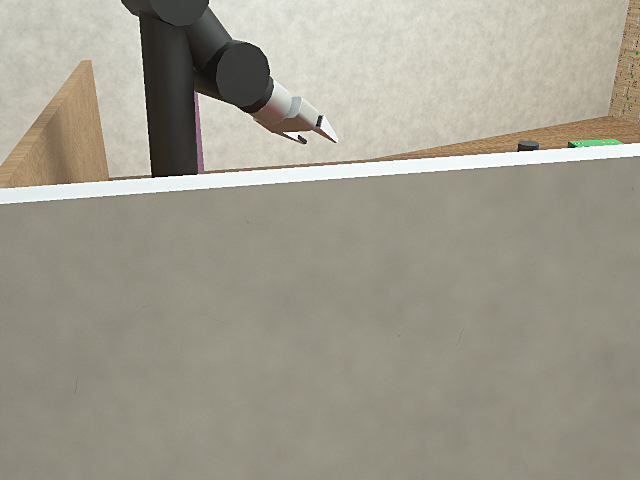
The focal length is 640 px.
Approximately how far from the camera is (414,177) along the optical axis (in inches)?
12.15

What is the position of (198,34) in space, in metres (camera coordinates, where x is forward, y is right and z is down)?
(0.883, -0.168, -0.284)

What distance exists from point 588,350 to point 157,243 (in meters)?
0.258

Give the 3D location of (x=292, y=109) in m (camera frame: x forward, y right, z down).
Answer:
(1.020, -0.044, -0.209)

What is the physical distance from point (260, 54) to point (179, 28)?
0.396 ft

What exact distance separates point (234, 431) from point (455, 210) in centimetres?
16.9

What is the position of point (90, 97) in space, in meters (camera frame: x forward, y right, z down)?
(1.353, -0.487, -0.302)

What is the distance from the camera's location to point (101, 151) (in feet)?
4.731

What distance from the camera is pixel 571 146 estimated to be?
1.166 m

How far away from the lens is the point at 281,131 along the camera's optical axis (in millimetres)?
1082

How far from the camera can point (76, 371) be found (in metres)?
0.315

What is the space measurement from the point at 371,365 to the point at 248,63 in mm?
665

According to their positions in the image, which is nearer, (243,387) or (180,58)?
(243,387)

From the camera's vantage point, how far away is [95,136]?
1.373 metres

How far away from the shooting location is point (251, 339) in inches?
12.91

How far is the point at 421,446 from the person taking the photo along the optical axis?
0.384 meters

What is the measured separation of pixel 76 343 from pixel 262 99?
2.359 ft

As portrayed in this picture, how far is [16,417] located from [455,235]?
239 mm

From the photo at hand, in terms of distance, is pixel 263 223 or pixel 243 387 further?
pixel 243 387

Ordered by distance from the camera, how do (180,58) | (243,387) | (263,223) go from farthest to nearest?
(180,58)
(243,387)
(263,223)

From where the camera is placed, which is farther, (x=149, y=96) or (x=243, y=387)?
(x=149, y=96)

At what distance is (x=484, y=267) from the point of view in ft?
1.113

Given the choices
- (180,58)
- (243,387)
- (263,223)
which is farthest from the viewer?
(180,58)
